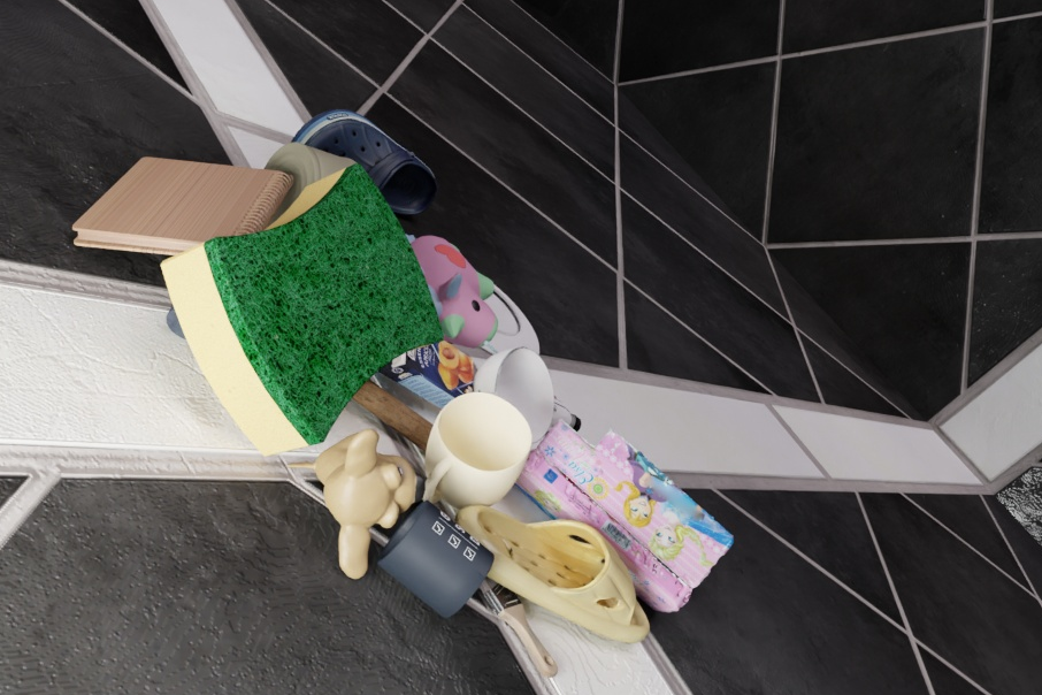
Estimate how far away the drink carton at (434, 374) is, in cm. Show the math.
Edge pixels: (380, 372), (475, 372)
Actual size across the line of sight ~ 10.5 cm
Size in the image = 475 - 380 = 95 px
Focal length ~ 1060 px
Depth = focal length * actual size / size in the image = 1060 * 10.5 / 95 = 117.2 cm
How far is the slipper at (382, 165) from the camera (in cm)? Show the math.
Edge pixels: (311, 118), (432, 201)
Actual size across the line of sight ~ 20.2 cm
Size in the image = sqrt((432 - 311)**2 + (201 - 118)**2) = 147 px
Depth = focal length * actual size / size in the image = 1060 * 20.2 / 147 = 145.7 cm
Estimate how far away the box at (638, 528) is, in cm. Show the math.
Edge pixels: (544, 436), (703, 580)
Actual size across the line of sight ~ 23.5 cm
Size in the image = sqrt((703 - 544)**2 + (580 - 436)**2) = 215 px
Depth = focal length * actual size / size in the image = 1060 * 23.5 / 215 = 115.9 cm
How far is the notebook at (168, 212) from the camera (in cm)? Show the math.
Edge pixels: (74, 242), (291, 177)
Actual size across the line of sight ~ 23.1 cm
Size in the image = sqrt((291 - 74)**2 + (242 - 177)**2) = 227 px
Depth = focal length * actual size / size in the image = 1060 * 23.1 / 227 = 107.9 cm
